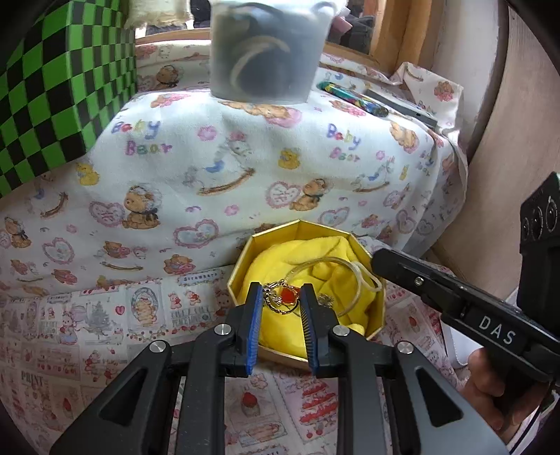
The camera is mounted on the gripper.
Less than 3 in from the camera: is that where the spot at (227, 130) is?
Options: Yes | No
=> No
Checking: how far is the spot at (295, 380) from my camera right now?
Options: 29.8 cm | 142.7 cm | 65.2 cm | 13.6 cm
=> 13.6 cm
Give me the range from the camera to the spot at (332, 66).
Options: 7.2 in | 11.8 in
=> 7.2 in
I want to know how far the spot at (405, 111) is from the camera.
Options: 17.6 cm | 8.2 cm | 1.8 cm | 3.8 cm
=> 17.6 cm
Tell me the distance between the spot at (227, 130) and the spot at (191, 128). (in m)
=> 0.020 m
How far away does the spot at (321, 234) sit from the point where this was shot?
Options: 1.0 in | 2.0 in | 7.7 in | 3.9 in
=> 7.7 in
